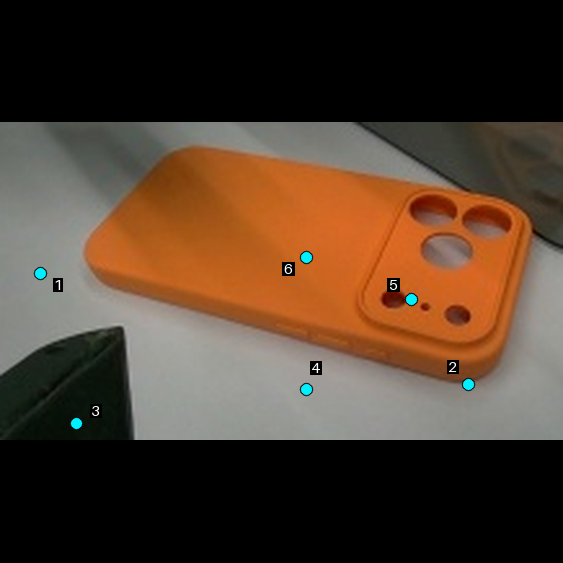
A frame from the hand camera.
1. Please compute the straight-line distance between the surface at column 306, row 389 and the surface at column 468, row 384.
Looks like 0.049m.
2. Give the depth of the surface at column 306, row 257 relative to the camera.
It's about 0.192m away.
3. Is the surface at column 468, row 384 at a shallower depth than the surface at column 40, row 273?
Yes.
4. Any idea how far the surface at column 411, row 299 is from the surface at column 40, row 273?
0.143m
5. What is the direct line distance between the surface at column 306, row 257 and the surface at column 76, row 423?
Looks like 0.131m.
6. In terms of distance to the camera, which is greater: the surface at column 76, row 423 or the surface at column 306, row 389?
Farther: the surface at column 306, row 389
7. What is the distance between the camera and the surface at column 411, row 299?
About 0.170m from the camera.
